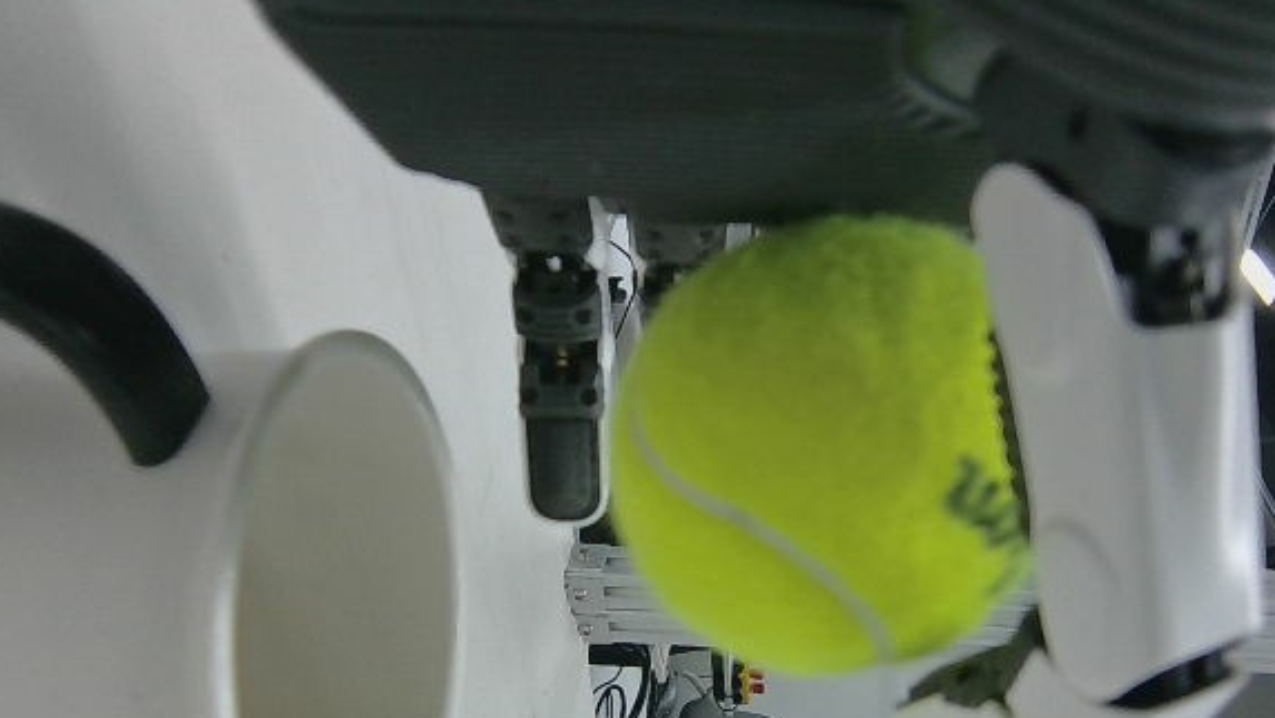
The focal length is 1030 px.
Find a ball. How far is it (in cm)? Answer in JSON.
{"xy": [819, 509], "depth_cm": 10.7}
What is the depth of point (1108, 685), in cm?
8.4
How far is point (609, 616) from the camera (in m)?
0.671
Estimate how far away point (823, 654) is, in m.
0.124
